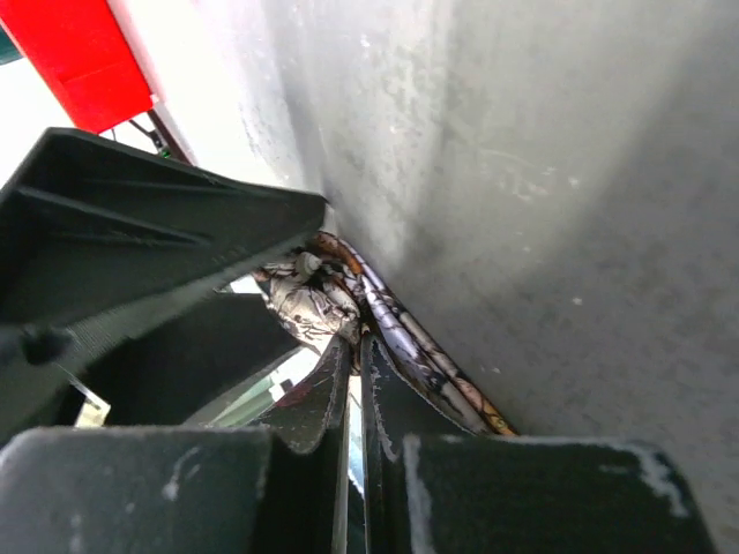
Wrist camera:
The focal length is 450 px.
Question: Given pixel column 37, row 222 and pixel column 456, row 155, return the one closer to the camera.
Answer: pixel column 456, row 155

Question: distance from camera to pixel column 176, row 137?
Answer: around 47.5 cm

Question: What's the camera depth reading for pixel column 247, row 511?
Answer: around 3.1 cm

Question: How much farther from the camera is pixel column 306, row 331 than pixel column 477, row 94?
Answer: around 8.3 cm

